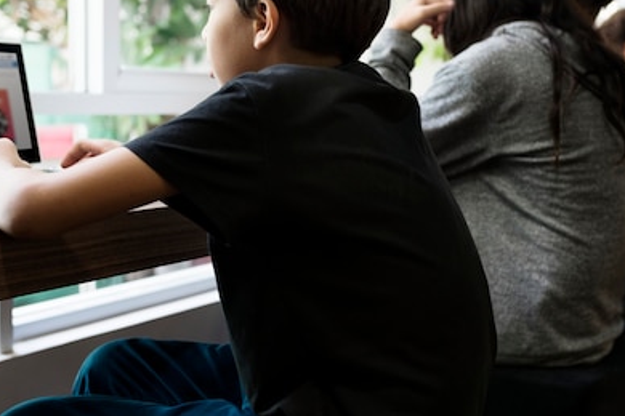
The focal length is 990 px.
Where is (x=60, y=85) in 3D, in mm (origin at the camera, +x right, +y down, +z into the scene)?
(-581, -282, 2274)

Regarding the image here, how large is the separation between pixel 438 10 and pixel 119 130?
3.01ft

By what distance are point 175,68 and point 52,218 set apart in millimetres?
1749

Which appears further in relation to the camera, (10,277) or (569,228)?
(569,228)

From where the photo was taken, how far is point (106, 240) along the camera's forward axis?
1.04m

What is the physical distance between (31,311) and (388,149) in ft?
4.61

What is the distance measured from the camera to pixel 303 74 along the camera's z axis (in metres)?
0.91

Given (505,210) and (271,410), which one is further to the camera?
(505,210)

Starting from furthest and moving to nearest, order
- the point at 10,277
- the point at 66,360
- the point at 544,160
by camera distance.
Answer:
the point at 66,360 → the point at 544,160 → the point at 10,277

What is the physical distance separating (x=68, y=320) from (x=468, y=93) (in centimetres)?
104

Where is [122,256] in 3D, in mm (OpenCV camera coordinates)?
(-203, 52, 1061)

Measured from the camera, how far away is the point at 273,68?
933 mm

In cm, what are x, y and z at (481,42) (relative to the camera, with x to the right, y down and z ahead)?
(29, -28, 169)

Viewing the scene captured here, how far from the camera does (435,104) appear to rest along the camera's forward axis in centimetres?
166

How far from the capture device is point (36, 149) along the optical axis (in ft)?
5.26

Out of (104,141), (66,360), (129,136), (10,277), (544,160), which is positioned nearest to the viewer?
(10,277)

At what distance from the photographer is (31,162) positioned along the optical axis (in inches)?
62.4

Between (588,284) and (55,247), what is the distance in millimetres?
1033

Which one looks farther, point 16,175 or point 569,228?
point 569,228

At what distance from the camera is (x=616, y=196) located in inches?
67.5

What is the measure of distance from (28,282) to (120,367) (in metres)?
0.28

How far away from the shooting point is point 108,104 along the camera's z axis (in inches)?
89.8

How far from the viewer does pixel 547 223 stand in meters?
1.66
